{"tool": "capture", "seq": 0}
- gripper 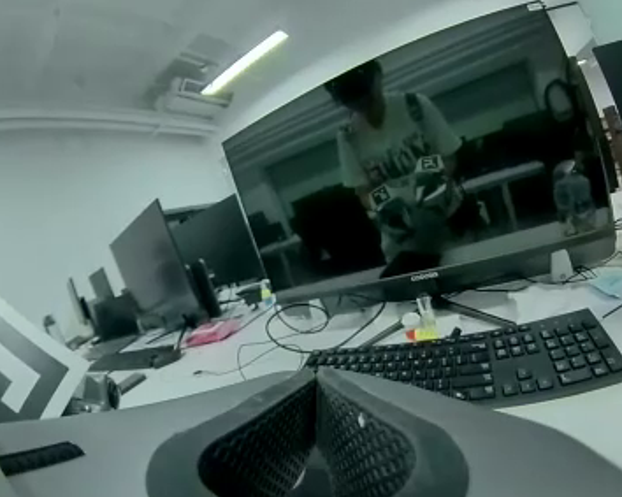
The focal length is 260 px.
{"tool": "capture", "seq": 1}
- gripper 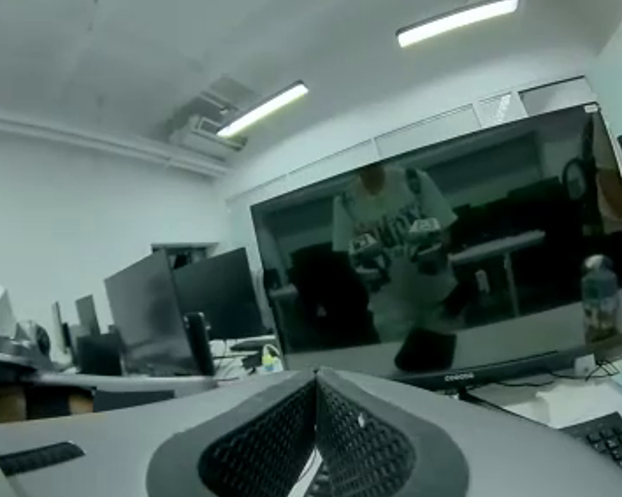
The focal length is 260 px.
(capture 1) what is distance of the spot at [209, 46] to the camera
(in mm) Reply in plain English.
Its depth is about 2313 mm.
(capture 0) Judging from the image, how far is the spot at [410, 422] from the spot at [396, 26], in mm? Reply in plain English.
It comes to 3376 mm.
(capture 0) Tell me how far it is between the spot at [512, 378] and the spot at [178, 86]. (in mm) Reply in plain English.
~3726 mm
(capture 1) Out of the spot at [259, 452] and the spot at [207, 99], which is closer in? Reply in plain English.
The spot at [259, 452] sits closer.
